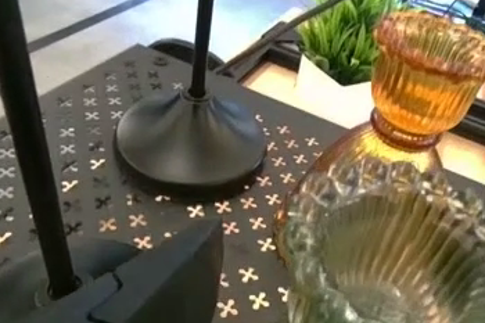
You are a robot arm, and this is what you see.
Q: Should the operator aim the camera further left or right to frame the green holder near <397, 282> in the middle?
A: Right.
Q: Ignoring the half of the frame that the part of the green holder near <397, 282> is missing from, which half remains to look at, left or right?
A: Right.
